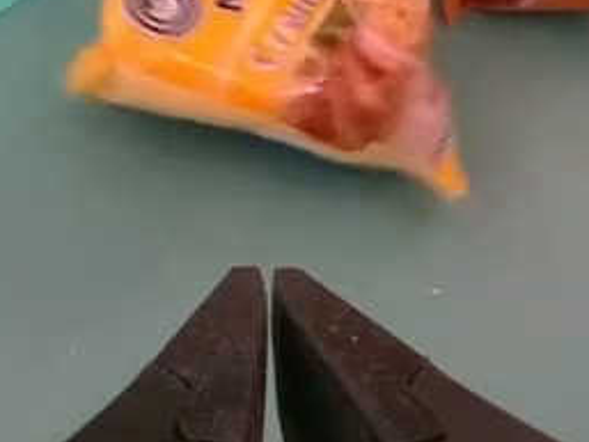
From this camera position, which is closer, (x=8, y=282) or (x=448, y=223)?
(x=8, y=282)

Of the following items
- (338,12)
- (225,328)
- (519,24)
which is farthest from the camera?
(519,24)

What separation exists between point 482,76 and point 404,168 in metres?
0.085

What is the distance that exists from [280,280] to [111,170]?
0.117 m

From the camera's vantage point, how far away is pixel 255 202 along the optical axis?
0.216 m

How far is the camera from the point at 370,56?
209 mm

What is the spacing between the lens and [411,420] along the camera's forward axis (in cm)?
6.6

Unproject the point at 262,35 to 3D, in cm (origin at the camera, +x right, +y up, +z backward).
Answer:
(-0.9, 5.1, -20.0)

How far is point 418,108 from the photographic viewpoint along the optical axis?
0.212 m

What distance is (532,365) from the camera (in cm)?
21.6

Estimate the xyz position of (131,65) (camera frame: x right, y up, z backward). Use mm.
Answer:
(-42, 40, -185)

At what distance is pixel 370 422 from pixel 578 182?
0.716ft

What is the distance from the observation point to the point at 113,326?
18.2 cm

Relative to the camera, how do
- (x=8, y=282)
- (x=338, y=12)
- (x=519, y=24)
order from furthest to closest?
(x=519, y=24), (x=338, y=12), (x=8, y=282)

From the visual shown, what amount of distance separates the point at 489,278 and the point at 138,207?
10.5cm

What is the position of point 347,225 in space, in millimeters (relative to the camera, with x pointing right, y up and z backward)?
(15, -1, -222)

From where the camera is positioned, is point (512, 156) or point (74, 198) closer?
point (74, 198)

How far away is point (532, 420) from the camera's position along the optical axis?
0.206 metres

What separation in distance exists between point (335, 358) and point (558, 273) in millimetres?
175

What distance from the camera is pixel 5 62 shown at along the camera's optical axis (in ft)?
0.705

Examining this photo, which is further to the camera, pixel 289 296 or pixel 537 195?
pixel 537 195

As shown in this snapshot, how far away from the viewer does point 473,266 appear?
22.8cm

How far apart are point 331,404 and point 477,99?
213 mm
